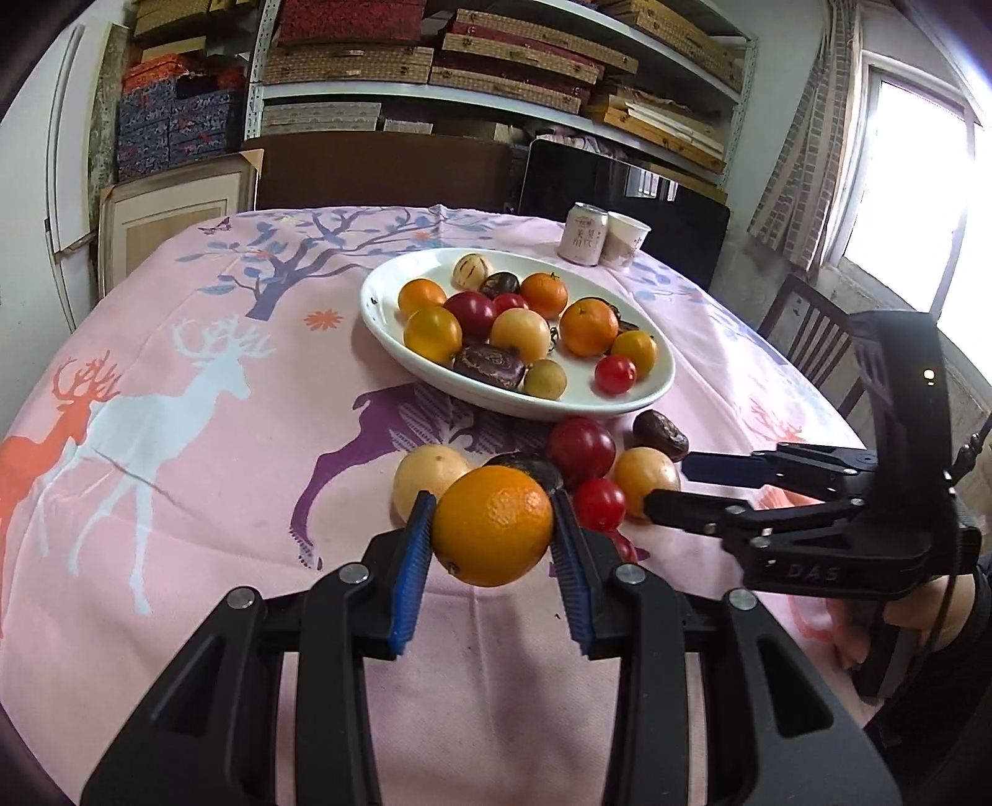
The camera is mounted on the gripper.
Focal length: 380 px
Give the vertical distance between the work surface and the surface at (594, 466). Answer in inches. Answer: 0.8
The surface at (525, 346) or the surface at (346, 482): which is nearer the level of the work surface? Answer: surface at (346, 482)
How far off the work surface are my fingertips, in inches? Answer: 1.9
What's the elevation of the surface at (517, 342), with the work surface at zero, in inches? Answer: 1.2
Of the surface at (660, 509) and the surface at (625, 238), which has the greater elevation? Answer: surface at (625, 238)
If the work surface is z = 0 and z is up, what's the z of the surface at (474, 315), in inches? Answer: 1.4
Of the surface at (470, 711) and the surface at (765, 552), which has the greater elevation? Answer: surface at (765, 552)
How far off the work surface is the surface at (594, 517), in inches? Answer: 0.7
